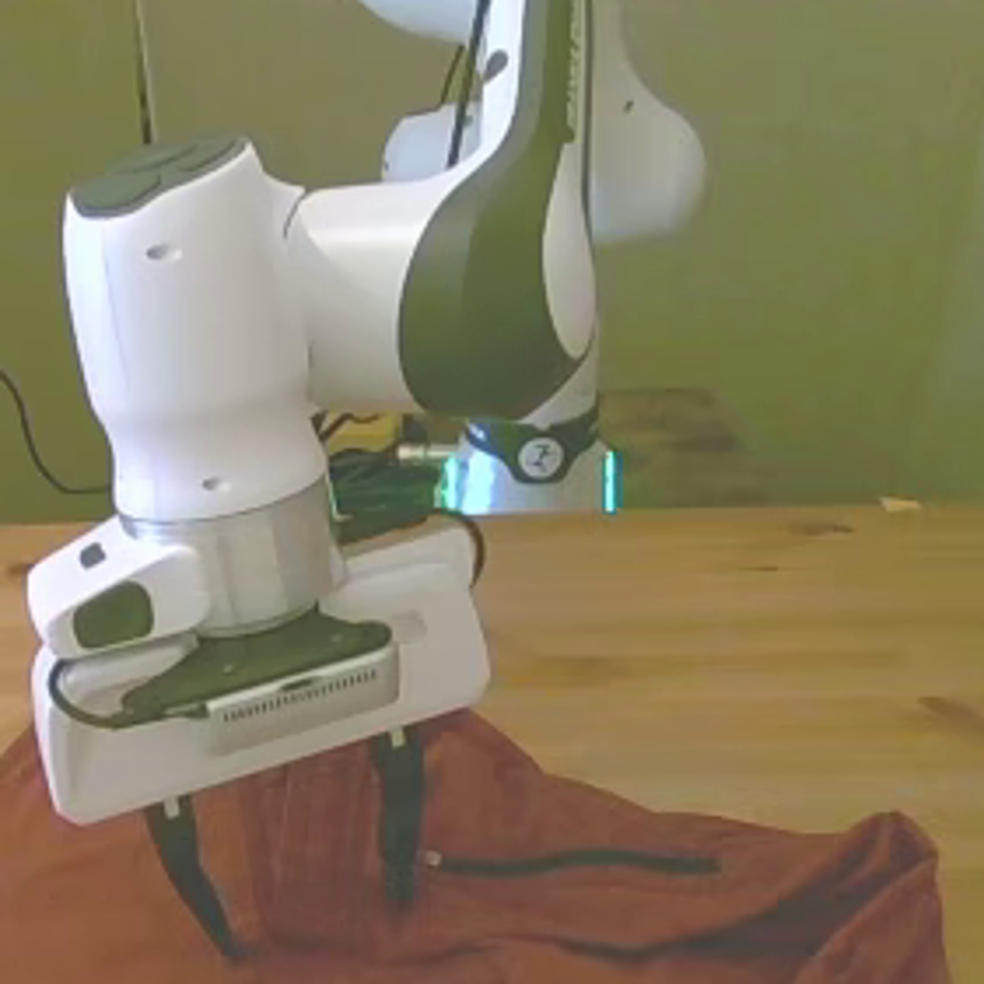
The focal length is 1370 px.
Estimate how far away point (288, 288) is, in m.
0.517
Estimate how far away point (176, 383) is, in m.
0.499
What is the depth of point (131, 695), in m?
0.564
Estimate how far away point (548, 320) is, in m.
0.522
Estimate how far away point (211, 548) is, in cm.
52.5
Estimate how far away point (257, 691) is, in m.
0.579
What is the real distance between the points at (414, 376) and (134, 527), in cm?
12.6
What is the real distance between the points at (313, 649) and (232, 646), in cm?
4.2
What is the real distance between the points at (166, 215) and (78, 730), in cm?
20.8
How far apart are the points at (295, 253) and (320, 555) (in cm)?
12.3
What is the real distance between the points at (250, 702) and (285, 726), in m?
0.020
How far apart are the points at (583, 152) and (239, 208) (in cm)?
17.4
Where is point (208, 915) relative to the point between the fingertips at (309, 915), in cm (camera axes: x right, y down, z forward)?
-4.6, -0.7, -3.1
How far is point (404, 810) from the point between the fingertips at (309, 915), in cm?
7.1
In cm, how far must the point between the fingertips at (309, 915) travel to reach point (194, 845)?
7.9
